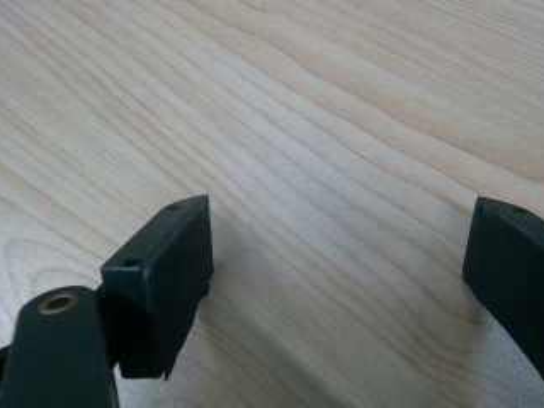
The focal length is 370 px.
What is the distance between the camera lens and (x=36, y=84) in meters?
0.15

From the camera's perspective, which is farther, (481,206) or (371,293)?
(371,293)

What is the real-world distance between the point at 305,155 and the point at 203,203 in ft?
0.16

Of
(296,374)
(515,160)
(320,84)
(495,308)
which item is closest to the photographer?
(495,308)

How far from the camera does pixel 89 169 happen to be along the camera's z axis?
13.2cm

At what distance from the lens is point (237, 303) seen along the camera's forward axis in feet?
0.35

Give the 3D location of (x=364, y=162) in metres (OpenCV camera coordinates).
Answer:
(0.032, -0.014, 0.123)

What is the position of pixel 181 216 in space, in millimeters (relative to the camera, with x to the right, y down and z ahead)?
(-20, 3, 82)

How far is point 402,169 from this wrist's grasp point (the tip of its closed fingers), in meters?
0.03

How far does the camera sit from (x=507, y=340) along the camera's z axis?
0.10 meters

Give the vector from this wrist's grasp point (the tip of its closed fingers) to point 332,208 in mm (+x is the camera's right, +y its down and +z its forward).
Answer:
(1, -5, 6)

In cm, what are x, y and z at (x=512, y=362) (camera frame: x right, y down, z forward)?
(6.4, 4.3, 9.3)

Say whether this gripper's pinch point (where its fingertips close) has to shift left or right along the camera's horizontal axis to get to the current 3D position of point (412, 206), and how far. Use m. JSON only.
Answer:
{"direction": "right", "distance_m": 0.027}

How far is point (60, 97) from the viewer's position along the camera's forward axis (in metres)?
0.15

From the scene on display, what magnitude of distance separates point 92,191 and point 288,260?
0.07 meters

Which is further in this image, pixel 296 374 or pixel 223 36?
pixel 223 36

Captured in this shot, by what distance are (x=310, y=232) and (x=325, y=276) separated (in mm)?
15

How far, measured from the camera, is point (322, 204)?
0.387 ft

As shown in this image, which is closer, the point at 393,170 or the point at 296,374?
the point at 296,374

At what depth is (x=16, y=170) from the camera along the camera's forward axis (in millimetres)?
135

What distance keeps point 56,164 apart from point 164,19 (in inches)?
3.08

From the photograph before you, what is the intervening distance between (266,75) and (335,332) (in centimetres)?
9.8

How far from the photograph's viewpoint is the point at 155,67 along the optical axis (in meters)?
0.15

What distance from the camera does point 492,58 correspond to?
14.0cm

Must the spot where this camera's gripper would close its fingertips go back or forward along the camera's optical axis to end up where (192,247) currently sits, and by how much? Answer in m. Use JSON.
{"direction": "back", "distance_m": 0.028}

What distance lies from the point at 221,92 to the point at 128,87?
1.46 inches

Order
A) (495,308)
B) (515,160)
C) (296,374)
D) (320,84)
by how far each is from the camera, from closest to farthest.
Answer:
1. (495,308)
2. (296,374)
3. (515,160)
4. (320,84)
